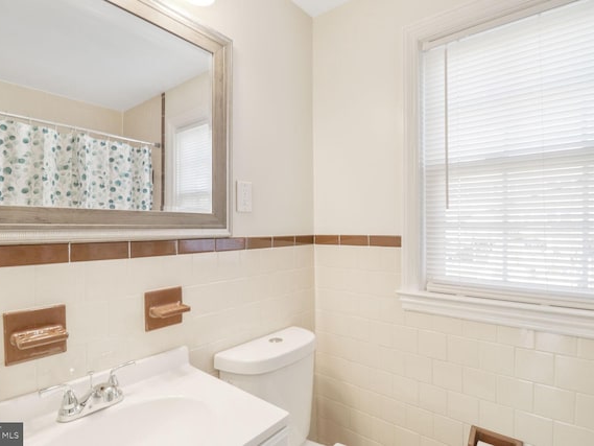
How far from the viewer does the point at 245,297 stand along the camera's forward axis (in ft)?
4.47

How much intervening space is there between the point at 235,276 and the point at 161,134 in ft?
2.00

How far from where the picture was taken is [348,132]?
1.63 meters

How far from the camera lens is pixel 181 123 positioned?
1.13m

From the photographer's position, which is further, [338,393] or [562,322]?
[338,393]

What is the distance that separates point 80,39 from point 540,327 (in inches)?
69.4

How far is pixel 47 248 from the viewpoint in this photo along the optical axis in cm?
82

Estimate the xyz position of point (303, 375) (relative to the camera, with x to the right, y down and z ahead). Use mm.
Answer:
(24, 639, 1345)

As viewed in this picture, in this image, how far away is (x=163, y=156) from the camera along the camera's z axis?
3.53 ft

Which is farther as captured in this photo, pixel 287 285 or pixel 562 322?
pixel 287 285

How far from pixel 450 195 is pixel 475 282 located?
37cm

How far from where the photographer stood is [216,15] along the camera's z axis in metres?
1.25

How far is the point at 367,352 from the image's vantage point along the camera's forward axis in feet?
5.18

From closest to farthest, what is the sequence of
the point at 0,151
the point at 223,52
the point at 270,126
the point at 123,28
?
the point at 0,151
the point at 123,28
the point at 223,52
the point at 270,126

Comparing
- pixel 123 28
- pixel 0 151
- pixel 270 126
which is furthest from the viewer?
pixel 270 126

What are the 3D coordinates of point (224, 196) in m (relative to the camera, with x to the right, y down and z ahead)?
(-0.29, -0.10, 1.26)

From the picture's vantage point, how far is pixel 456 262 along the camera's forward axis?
4.52 ft

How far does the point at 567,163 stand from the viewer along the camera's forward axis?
118 cm

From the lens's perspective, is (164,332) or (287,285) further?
(287,285)

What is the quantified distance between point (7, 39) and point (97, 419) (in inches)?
39.3

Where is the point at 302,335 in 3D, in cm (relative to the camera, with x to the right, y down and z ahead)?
(2, 51, 144)

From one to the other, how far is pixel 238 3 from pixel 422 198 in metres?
1.15

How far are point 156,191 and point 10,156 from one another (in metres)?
0.38
